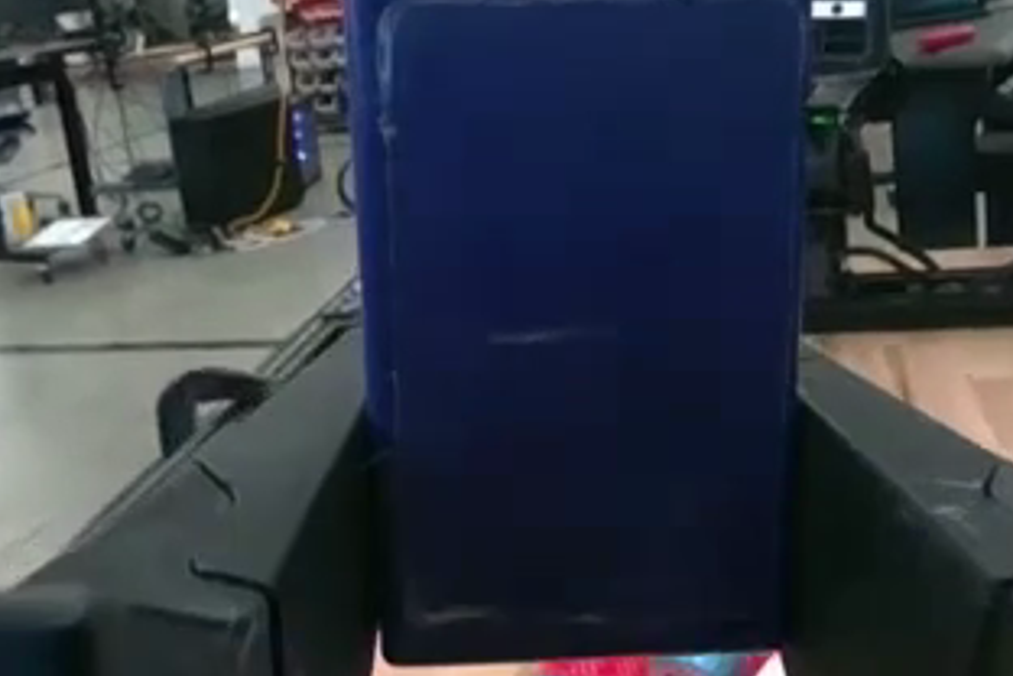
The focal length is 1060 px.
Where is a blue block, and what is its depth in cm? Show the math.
Location: (579, 34)
Edges: (366, 289), (801, 274)
Apparent size = √((801 - 366)² + (289 - 274)²) = 435 px
Physical size ≈ 3.4 cm
Depth = focal length × physical size / apparent size = 1060 × 3.4 / 435 = 8.3 cm
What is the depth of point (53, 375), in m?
3.22
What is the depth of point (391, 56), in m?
0.08
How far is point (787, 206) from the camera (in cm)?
8.1
